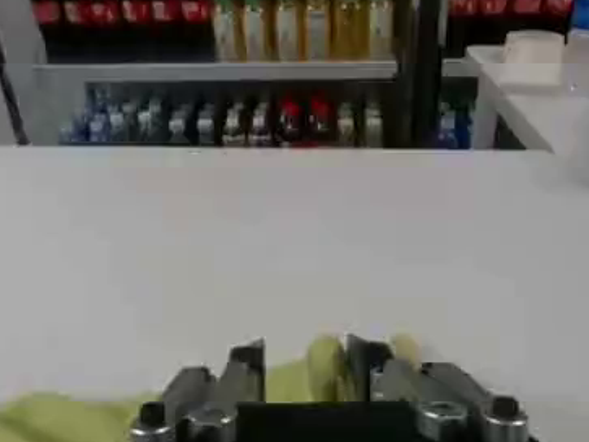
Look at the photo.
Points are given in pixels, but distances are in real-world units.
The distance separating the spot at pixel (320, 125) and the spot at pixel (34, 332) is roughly 106.8 cm.
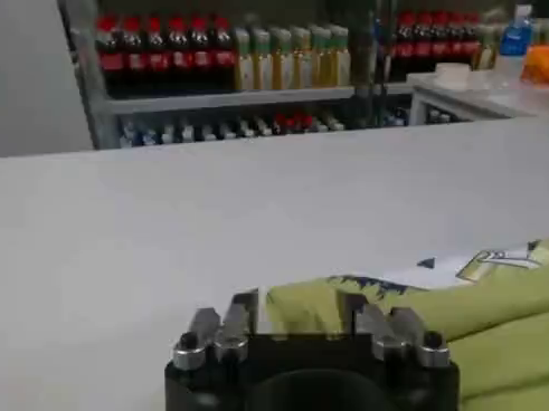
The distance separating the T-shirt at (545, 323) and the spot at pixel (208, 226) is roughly 29.7 cm.
